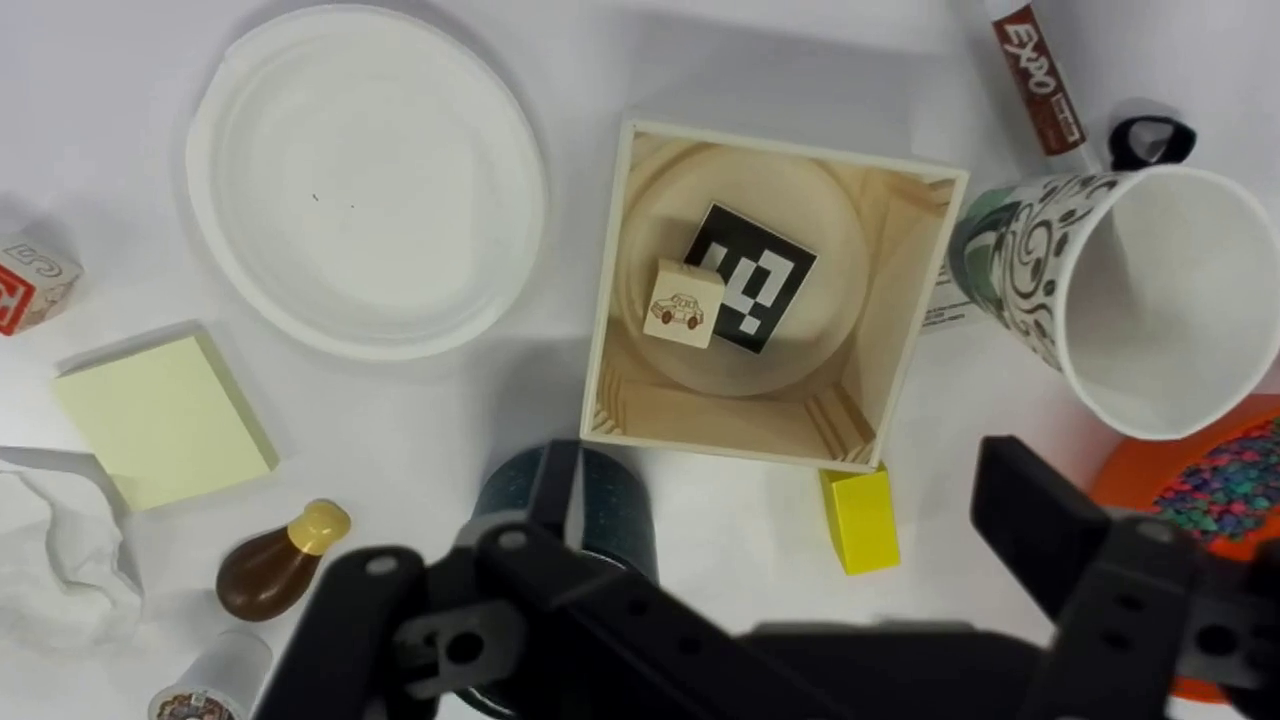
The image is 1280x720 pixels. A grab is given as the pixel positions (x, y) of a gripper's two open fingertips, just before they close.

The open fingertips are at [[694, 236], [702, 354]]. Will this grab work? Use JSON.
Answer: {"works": true}

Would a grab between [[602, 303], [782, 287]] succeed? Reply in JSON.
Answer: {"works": false, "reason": "blocked"}

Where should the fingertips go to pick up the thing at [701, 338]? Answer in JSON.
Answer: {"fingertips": [[671, 232], [692, 356]]}

